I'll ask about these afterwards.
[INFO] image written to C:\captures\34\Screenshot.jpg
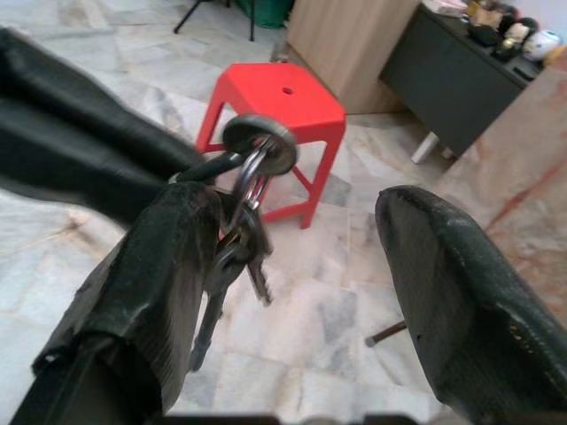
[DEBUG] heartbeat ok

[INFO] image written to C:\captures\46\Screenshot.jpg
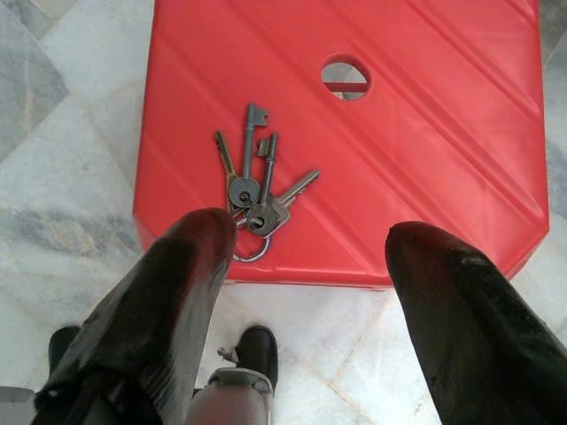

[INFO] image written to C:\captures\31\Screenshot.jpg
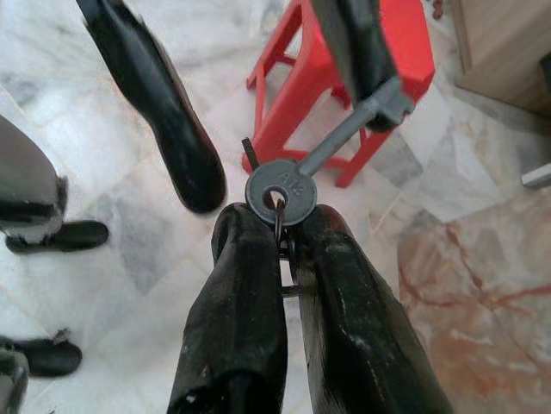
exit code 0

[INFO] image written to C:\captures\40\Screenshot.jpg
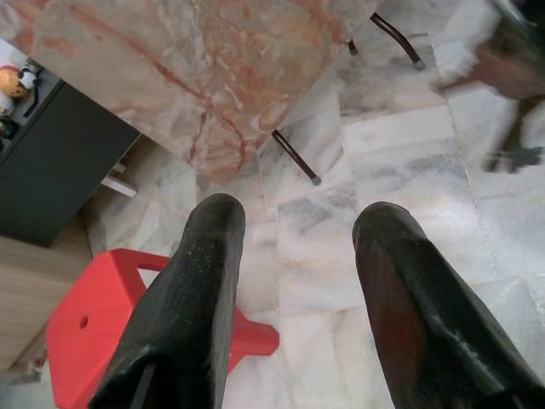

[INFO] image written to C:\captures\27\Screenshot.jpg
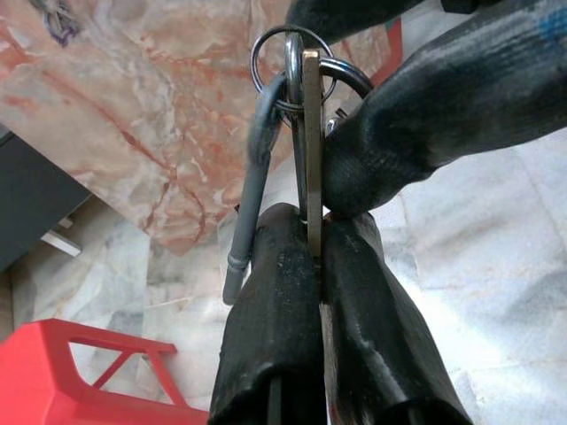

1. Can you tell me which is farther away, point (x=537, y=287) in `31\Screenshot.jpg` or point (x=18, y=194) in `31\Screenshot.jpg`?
Point (x=537, y=287) in `31\Screenshot.jpg` is more distant.
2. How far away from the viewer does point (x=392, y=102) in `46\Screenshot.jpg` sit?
Roughly 22.5 cm from the viewpoint.
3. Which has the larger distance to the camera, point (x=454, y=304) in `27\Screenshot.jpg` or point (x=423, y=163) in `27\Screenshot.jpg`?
Point (x=454, y=304) in `27\Screenshot.jpg` is further.
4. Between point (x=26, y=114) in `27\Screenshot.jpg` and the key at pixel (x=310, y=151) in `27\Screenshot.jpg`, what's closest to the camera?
Closer: the key at pixel (x=310, y=151) in `27\Screenshot.jpg`
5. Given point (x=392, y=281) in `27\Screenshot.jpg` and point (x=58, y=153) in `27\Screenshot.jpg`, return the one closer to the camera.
Point (x=392, y=281) in `27\Screenshot.jpg` is closer to the camera.
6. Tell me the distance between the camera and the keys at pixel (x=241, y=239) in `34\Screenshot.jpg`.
Somewhere near 10.8 cm.
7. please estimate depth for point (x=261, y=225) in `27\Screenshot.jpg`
I'd estimate 9.1 cm.
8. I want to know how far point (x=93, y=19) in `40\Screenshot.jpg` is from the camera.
I'd say 61.6 cm.
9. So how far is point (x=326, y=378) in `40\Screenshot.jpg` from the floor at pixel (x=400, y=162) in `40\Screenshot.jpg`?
approx 58.7 cm
